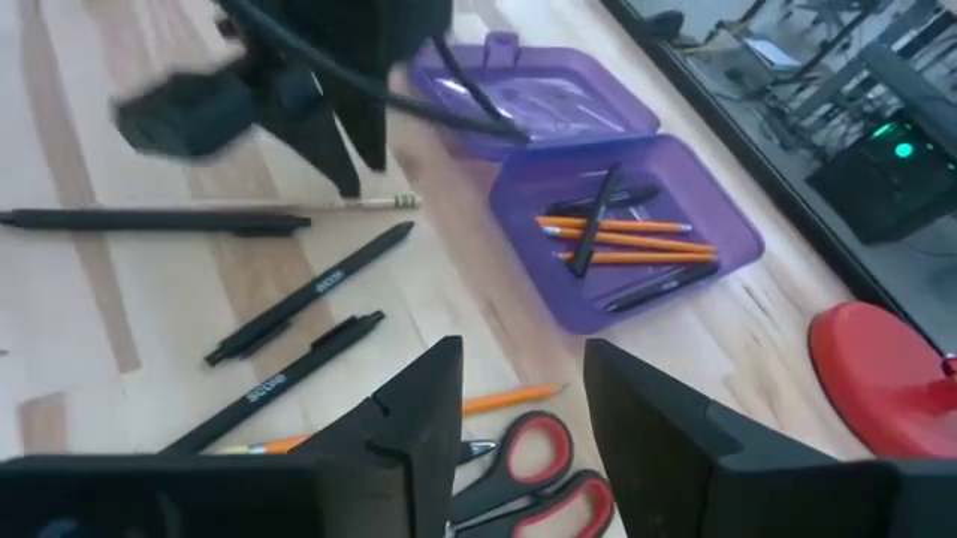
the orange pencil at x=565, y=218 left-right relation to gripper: Right.
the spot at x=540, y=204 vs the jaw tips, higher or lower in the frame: Higher.
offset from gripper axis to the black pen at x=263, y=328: Left: 12.2 centimeters / down: 5.7 centimeters.
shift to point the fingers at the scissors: Left: 0.0 centimeters / down: 13.3 centimeters.
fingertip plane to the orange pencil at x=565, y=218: 26.7 centimeters.
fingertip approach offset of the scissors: 9.7 centimeters.
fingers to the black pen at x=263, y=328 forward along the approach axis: 12.5 centimeters.
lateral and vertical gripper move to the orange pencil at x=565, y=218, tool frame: Right: 5.3 centimeters / down: 3.6 centimeters.
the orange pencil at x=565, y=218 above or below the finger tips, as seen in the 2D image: Above.
